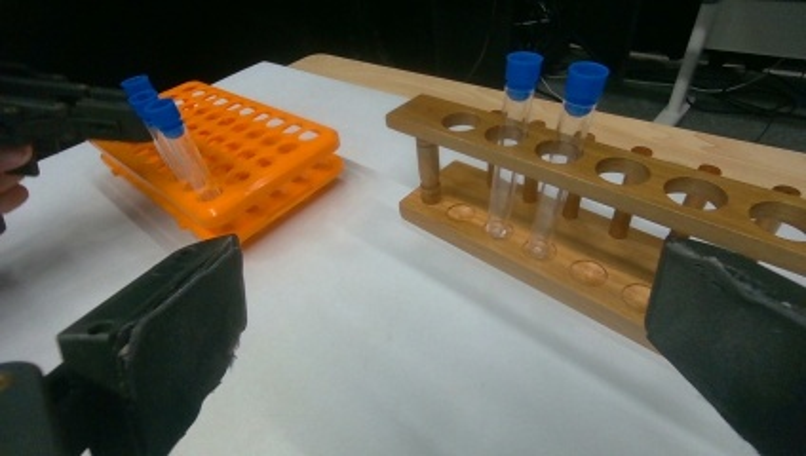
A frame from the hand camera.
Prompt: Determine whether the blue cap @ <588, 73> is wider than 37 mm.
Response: No.

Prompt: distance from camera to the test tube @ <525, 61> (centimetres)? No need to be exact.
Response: 19

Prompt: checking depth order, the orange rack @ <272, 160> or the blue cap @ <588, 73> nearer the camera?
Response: blue cap

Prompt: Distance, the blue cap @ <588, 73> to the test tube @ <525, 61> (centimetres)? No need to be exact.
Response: 3

